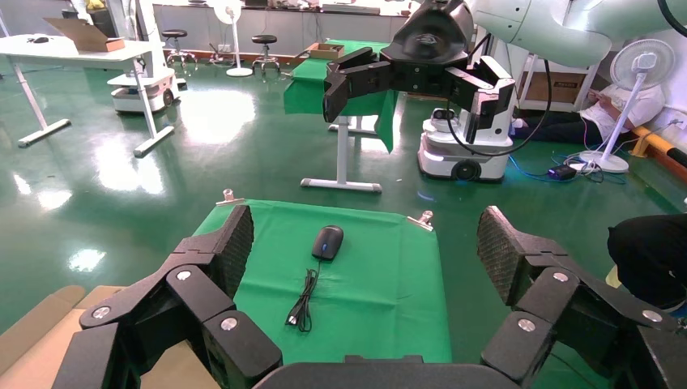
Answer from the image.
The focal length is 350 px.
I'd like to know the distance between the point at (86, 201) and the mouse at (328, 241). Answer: 2.20 m
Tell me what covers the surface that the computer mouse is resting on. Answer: It is covered with a green cloth held by metal clips.
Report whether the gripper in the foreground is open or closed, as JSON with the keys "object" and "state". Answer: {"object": "gripper", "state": "open"}
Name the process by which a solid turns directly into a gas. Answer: The process is called sublimation.
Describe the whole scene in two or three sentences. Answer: A robot gripper faces a cloth-covered table with a black computer mouse and its bundled cable on it. Behind it, a robot arm and wheeled machines stand on a shiny green floor, along with tables, stools and white fans. People are partly visible at the right side, and an open cardboard box sits at the lower left.
